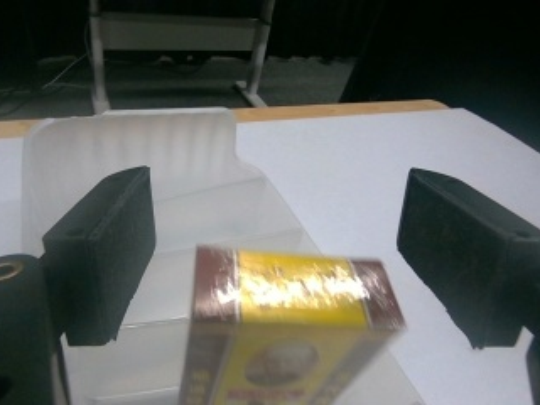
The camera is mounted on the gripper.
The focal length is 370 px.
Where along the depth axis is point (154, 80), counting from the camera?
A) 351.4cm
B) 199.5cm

B) 199.5cm

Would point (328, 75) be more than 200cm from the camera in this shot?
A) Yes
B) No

A) Yes

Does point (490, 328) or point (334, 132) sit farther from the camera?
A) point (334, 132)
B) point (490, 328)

A) point (334, 132)

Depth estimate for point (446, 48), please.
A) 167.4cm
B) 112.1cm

B) 112.1cm

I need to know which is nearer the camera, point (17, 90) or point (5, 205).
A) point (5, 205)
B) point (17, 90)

A) point (5, 205)

